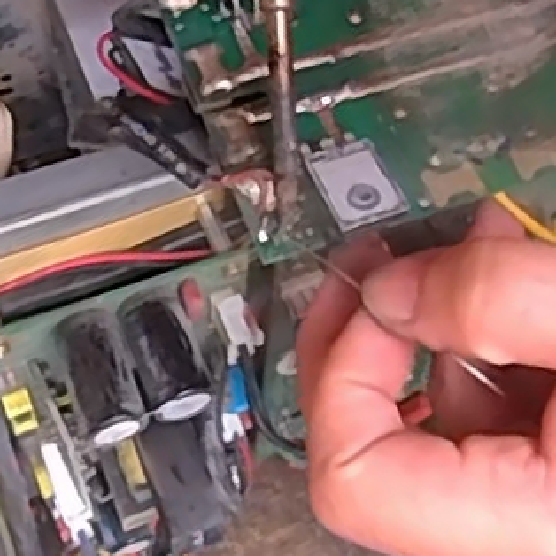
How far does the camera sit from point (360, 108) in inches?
9.47

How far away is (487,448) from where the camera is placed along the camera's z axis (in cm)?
19.2

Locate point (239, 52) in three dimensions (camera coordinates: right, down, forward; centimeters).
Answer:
(-0.9, -5.5, 24.2)

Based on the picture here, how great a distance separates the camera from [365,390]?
20.6 cm

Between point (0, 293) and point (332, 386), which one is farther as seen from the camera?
point (0, 293)

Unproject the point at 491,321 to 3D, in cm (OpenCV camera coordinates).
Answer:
(4.0, 0.8, 19.3)

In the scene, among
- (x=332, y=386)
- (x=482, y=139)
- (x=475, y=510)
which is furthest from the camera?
(x=482, y=139)

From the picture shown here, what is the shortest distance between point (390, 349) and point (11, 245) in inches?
4.05

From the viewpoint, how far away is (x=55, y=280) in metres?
0.27

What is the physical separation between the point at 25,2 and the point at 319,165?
0.26m

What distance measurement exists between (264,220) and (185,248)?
52 mm

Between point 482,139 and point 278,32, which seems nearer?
point 278,32

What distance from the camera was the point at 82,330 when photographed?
0.816ft

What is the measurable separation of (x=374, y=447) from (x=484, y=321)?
0.03 meters

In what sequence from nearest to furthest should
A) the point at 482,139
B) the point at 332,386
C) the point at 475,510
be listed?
the point at 475,510, the point at 332,386, the point at 482,139

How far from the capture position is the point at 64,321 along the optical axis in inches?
9.88

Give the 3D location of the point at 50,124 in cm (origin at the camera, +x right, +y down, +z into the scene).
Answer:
(-11.5, -7.7, 50.0)

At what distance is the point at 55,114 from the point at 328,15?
0.28 meters

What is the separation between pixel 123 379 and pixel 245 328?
0.04m

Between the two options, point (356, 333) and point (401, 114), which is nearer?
point (356, 333)

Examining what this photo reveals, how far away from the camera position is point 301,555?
41.4cm

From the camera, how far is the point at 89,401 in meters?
0.24

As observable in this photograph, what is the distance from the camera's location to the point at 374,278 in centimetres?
21.3
